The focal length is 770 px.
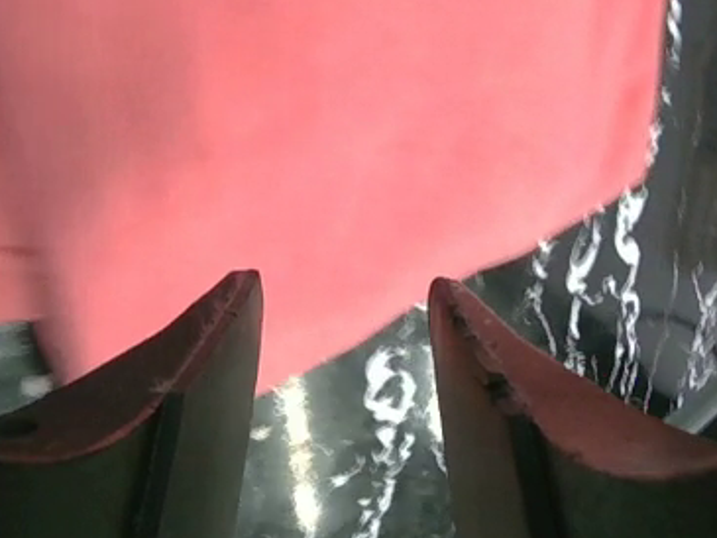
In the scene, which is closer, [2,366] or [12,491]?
[12,491]

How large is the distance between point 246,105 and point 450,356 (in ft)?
0.307

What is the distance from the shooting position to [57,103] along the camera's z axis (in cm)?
15.3

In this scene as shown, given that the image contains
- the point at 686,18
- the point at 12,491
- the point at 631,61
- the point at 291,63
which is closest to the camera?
the point at 12,491

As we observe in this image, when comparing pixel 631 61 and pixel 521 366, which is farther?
pixel 631 61

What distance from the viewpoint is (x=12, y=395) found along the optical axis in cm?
21.0

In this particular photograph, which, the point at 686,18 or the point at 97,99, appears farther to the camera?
the point at 686,18

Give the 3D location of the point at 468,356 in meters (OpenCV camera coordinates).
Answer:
(0.015, 0.011, 0.103)

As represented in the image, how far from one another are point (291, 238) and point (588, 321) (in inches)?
9.85

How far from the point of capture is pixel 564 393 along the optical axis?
9.0cm

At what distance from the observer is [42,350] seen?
0.690 ft

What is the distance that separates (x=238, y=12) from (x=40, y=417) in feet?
0.395

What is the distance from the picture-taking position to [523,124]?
0.837 feet

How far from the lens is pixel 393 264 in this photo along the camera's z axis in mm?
243

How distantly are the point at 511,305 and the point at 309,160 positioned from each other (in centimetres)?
18.1

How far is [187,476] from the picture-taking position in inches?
3.33

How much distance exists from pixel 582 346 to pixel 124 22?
1.084 feet

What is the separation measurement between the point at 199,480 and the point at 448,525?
335mm

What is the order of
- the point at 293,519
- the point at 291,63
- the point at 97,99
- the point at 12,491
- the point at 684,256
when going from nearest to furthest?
1. the point at 12,491
2. the point at 97,99
3. the point at 291,63
4. the point at 293,519
5. the point at 684,256

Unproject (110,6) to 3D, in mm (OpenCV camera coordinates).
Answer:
(-51, -54, 153)

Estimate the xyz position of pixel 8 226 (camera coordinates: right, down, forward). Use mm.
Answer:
(-74, -9, 160)

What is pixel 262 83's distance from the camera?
0.603ft

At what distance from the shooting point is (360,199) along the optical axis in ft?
0.726
